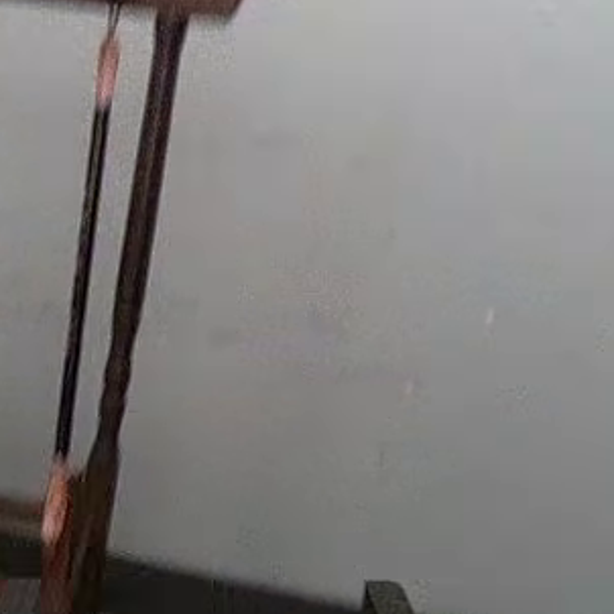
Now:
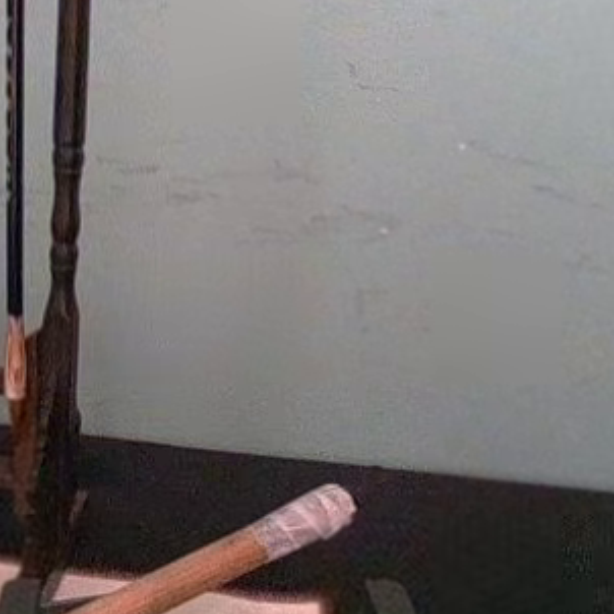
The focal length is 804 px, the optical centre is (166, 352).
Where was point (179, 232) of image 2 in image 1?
[214, 368]
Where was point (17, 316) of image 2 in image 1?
[63, 454]
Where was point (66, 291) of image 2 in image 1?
[111, 440]
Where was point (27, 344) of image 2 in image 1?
[69, 485]
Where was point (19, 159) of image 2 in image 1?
[81, 309]
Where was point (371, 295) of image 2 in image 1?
[393, 445]
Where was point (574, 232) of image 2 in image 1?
[592, 405]
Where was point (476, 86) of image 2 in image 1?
[506, 262]
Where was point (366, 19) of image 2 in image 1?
[407, 192]
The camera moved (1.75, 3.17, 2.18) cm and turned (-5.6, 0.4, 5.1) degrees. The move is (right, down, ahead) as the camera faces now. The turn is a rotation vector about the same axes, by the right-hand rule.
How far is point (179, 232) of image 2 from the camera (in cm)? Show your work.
In image 1: (214, 368)
Lens distortion: small
Without the rotation = (214, 368) rotated by (5.6, -0.4, -5.1) degrees = (206, 285)
Parallax in y = 285 - 232 = 53 px
Pixels from centre = 285 - 352 = -67 px
Depth = (focal length × move down - pixels from centre × move ahead) / parallax = (804 × 3.17 - (-67) × 2.18) / 53 = (2548.68 - (-146.06)) / 53 = 2694.74 / 53 = 50.8 cm
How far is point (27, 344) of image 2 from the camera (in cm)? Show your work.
In image 1: (69, 485)
Lens distortion: small
Without the rotation = (69, 485) rotated by (5.6, -0.4, -5.1) degrees = (73, 414)
Parallax in y = 414 - 344 = 70 px
Pixels from centre = 414 - 352 = 62 px
Depth = (focal length × move down - pixels from centre × move ahead) / parallax = (804 × 3.17 - 62 × 2.18) / 70 = (2548.68 - 135.16) / 70 = 2413.52 / 70 = 34.5 cm
